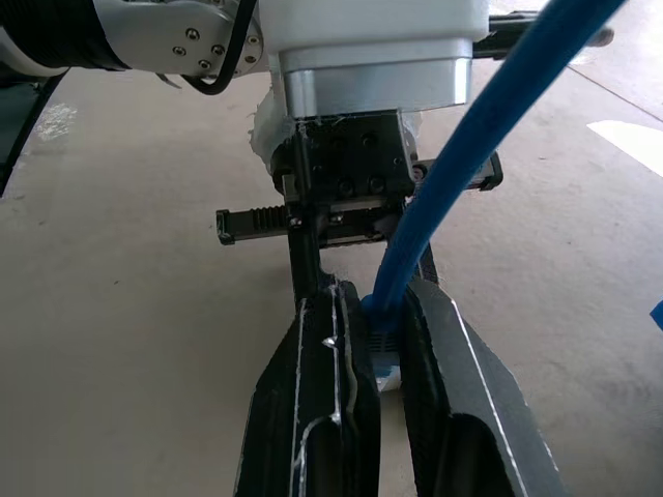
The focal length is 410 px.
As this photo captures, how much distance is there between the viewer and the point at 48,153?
0.906 feet

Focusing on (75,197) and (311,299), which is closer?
(311,299)

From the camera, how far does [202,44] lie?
178 mm

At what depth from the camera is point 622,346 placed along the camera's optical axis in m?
0.15

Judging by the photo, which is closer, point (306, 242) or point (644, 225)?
point (306, 242)

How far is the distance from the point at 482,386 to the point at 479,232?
141 mm

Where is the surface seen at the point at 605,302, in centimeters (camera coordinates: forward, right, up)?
(15.9, 11.0, -2.1)

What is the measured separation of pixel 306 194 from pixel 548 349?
0.10 metres

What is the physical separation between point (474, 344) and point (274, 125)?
0.10 metres

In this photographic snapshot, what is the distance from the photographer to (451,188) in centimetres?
6.2

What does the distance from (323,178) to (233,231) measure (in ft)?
0.17

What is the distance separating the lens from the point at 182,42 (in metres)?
0.18

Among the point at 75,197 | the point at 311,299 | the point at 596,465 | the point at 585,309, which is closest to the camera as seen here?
the point at 311,299

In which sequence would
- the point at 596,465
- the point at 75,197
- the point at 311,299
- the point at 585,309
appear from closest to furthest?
1. the point at 311,299
2. the point at 596,465
3. the point at 585,309
4. the point at 75,197

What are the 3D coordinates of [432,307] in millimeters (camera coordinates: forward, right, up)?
(74, 19, -11)

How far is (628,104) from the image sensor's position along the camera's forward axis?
0.25 m

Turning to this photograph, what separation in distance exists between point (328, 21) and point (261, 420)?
0.08 meters

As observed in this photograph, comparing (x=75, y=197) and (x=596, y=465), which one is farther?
(x=75, y=197)

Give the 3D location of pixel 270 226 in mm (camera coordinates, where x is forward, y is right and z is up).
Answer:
(160, -21, 9)

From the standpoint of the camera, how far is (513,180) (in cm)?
21.2

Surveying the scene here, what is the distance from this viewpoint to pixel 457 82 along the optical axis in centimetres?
9.3

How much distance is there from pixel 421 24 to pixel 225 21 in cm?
11.7

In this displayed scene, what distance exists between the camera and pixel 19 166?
271mm
